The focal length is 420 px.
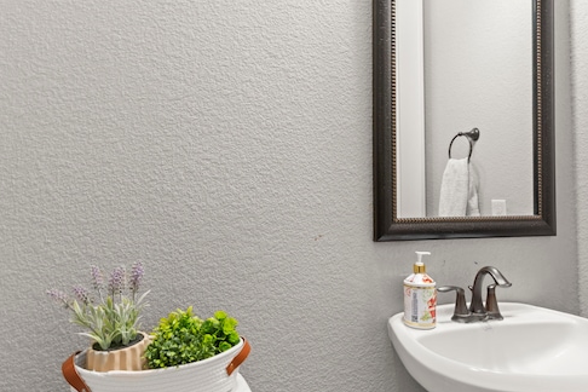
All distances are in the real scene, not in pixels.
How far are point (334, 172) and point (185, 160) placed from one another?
1.27 ft

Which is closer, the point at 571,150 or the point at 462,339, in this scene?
the point at 462,339

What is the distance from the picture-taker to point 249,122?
1.07 meters

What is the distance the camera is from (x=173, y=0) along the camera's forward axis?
102 cm

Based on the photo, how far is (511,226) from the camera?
122 cm

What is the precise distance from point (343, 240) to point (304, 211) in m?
0.13

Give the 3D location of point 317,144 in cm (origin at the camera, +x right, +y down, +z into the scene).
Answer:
(6, -14, 111)

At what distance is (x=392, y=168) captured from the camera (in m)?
1.13

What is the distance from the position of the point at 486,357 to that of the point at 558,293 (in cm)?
39

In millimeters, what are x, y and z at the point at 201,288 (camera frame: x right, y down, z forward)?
(-226, 226, 1033)

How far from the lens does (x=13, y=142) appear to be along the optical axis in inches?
36.7

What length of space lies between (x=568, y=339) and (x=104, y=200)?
123 centimetres

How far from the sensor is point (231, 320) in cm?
86

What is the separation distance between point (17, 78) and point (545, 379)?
4.09 ft

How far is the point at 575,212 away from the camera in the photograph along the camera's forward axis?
1.30m

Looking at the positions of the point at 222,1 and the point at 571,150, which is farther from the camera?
the point at 571,150

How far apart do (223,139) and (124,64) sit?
0.95 ft

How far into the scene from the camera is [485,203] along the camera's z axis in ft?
3.99

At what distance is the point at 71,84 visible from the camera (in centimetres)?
96

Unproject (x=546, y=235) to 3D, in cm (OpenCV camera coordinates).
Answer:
(76, 12, 125)

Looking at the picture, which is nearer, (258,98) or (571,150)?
(258,98)
